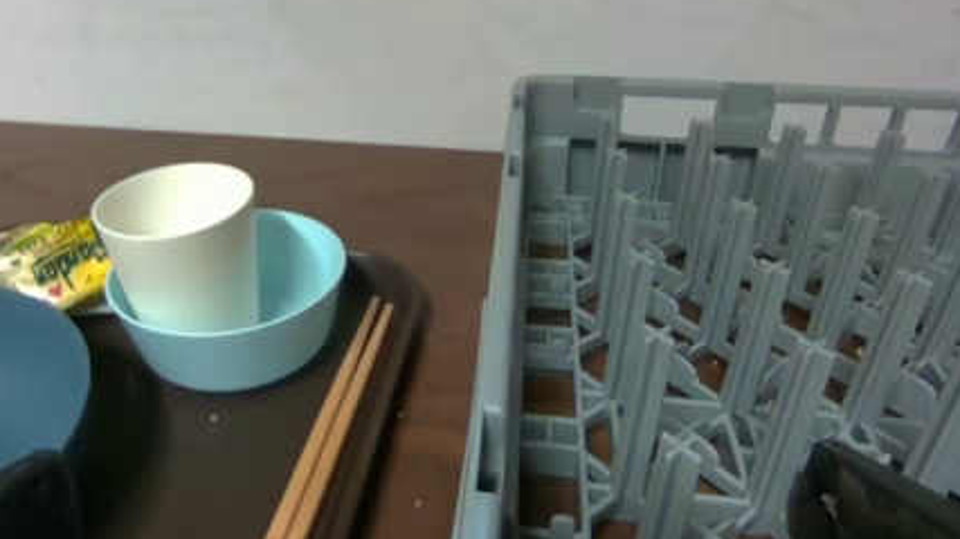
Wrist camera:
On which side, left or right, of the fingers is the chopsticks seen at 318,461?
Left, no doubt.

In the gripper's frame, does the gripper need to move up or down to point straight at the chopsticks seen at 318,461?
You'd move down.

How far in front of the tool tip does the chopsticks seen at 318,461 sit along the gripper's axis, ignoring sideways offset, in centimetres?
Something like 17.4 centimetres.

